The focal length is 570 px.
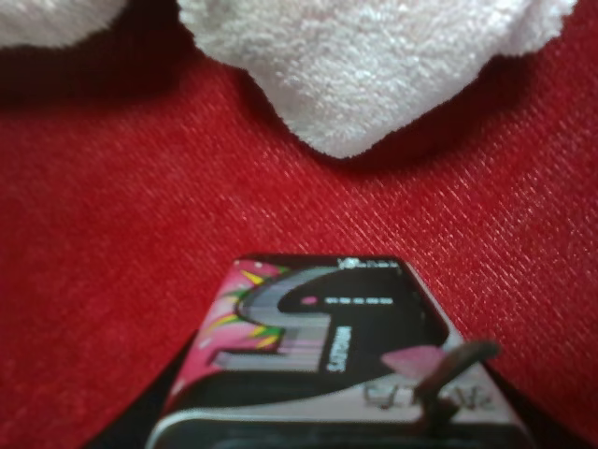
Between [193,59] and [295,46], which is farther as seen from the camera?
[193,59]

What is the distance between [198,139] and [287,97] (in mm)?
48

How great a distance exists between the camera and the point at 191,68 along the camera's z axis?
0.181m

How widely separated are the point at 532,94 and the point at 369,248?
0.227ft

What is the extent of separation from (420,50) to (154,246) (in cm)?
11.1

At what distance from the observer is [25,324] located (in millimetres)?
196

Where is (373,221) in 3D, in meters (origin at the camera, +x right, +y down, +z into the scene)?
(0.023, -0.001, 0.185)

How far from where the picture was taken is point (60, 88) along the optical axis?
184 mm

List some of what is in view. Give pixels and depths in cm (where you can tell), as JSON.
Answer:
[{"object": "small tin", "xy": [327, 347]}, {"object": "towel roll", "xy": [364, 65], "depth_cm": 12.5}]

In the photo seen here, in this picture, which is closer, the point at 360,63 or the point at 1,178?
the point at 360,63

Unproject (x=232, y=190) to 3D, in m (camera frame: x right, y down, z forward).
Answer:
(-0.023, -0.011, 0.186)

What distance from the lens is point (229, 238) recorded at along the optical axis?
0.617 ft

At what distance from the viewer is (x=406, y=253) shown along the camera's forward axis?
18.6 cm

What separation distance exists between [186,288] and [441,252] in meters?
0.085

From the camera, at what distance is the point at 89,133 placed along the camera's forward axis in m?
0.185

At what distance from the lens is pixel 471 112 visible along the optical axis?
0.587 ft

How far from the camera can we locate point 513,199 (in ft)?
0.598
